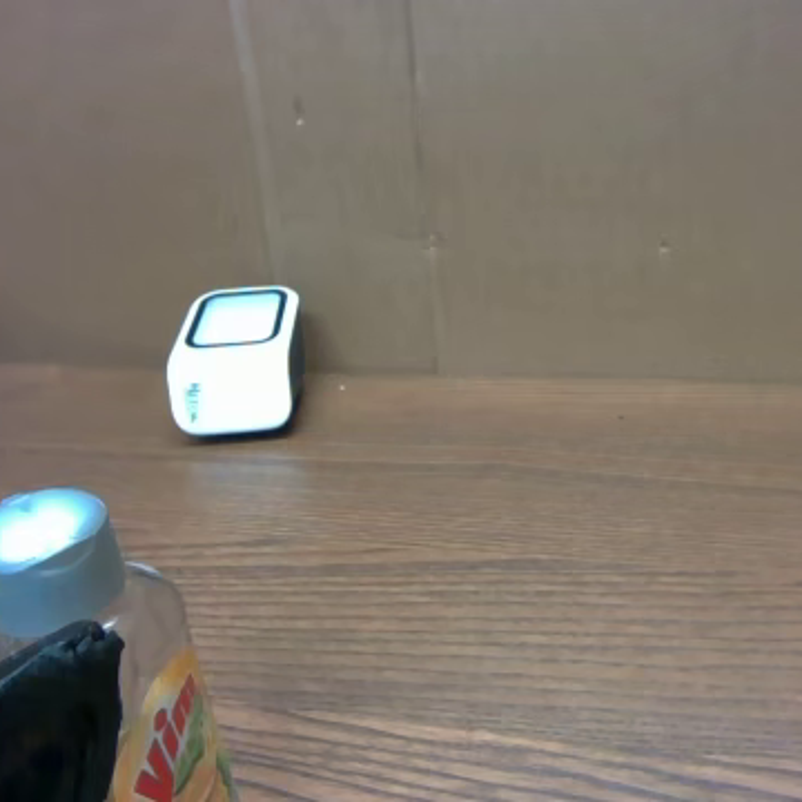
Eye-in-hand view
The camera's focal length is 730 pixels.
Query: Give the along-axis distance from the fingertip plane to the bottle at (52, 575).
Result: Roughly 2.5 in.
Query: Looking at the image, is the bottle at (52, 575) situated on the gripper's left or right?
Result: Left, judging by the image.
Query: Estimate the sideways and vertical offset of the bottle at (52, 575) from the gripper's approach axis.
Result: Move 4.1 in left and 1.5 in down.
